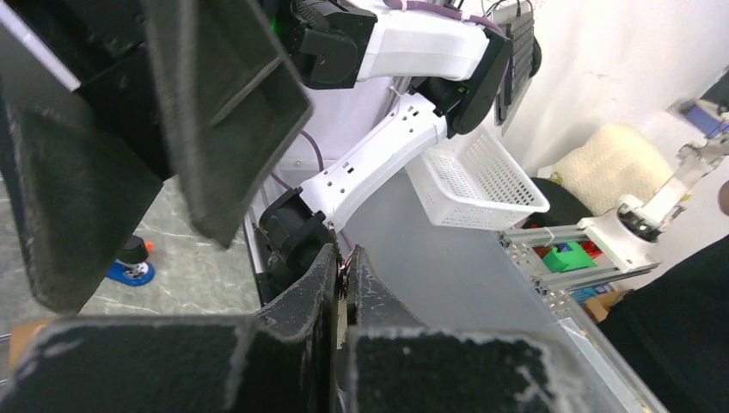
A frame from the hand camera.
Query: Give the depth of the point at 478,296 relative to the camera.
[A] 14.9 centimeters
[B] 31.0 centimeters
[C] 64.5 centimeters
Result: C
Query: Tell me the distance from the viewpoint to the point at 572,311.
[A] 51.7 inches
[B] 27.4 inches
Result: B
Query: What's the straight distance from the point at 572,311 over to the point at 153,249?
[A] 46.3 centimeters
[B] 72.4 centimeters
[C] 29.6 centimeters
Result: B
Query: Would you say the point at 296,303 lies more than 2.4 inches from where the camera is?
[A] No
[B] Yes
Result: B
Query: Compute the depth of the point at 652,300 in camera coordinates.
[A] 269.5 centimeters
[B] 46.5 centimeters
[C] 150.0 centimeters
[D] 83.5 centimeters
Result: D
